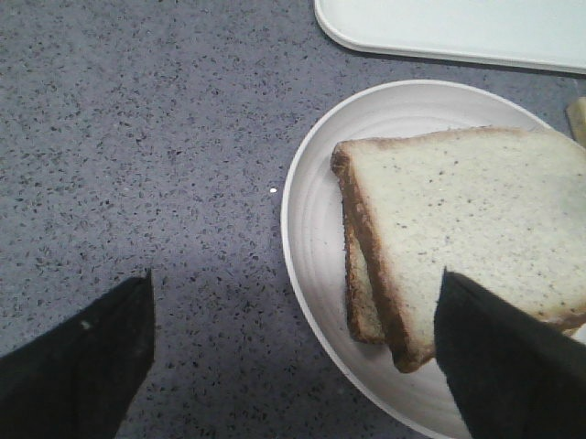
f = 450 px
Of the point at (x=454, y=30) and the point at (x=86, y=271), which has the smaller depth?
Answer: the point at (x=86, y=271)
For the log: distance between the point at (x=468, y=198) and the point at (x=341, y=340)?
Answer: 9 cm
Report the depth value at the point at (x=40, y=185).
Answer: 23 cm
